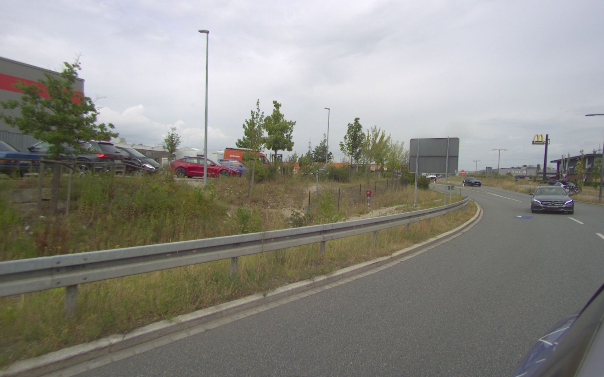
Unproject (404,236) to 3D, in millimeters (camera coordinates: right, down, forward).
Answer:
(2865, 1328, 8389)

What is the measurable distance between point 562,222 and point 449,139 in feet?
23.0

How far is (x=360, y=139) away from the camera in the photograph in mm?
31242

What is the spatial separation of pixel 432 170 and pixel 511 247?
11220mm

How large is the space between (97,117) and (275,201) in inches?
338

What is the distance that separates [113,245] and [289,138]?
43.6 ft

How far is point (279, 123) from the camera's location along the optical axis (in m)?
20.7

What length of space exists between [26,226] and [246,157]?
40.3ft

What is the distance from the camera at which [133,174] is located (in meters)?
13.2

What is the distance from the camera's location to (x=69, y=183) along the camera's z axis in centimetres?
957

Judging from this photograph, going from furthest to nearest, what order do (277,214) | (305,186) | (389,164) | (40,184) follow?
(389,164) → (305,186) → (277,214) → (40,184)

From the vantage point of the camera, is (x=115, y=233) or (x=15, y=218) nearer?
(x=15, y=218)

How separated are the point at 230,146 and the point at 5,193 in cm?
1676

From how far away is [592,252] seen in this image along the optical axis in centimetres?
705

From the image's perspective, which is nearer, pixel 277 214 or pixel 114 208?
pixel 114 208

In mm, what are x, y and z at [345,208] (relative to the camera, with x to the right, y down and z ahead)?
(2282, 1094, 15058)

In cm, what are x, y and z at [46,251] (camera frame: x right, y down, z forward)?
(-629, 161, 782)

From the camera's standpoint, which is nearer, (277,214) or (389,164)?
(277,214)

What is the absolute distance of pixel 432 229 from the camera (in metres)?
9.91

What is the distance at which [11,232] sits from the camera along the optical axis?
8151mm

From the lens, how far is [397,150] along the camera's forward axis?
108ft

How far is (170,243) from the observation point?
11.0 m

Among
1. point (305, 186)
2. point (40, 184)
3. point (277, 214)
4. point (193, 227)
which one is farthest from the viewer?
point (305, 186)
